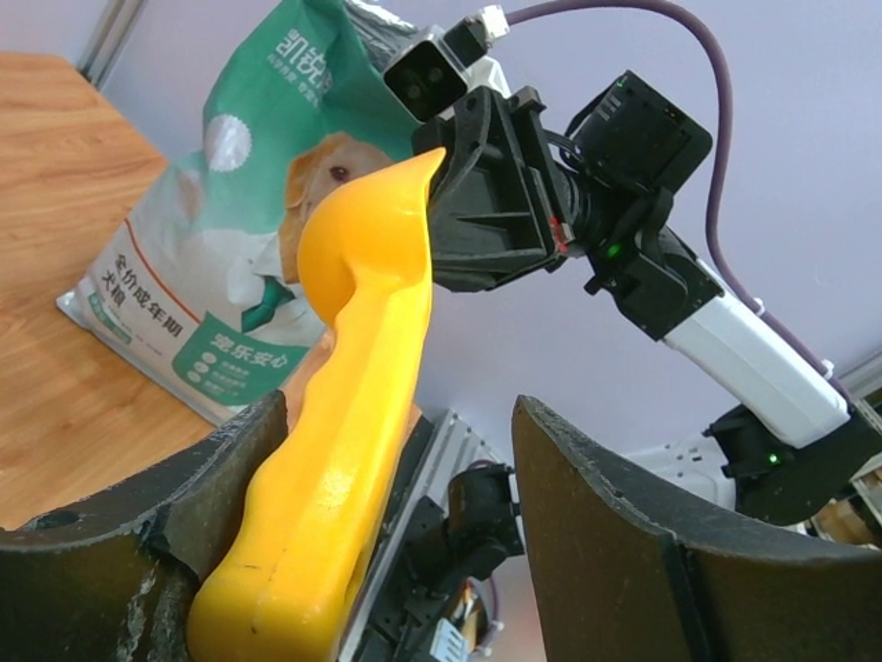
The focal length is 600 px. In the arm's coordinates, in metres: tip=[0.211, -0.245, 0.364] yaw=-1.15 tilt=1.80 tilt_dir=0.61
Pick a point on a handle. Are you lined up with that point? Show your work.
Handle: pixel (354, 400)
Going straight down, the gripper lands: below the image
Error right in the image ≈ -0.018 m
Error up in the image ≈ -0.018 m, after correcting for the viewing angle (in raw pixels, the point is above the landing spot)
Image right, in the arm's axes = (cos(yaw), sin(yaw)) = (cos(-1.15), sin(-1.15)) = (0.408, -0.913)
Image up, in the arm's axes = (-sin(yaw), cos(yaw)) = (0.913, 0.408)
Move = error right × image right + error up × image up = -0.018 × (0.408, -0.913) + (-0.018) × (0.913, 0.408) = (-0.024, 0.009) m
Goal = tip + move = (0.211, -0.245) + (-0.024, 0.009) = (0.187, -0.236) m
Distance to move = √((-0.024)² + 0.009²) = 0.026 m
Lined up (within 0.02 m)? 0.026 ≥ 0.02, so no
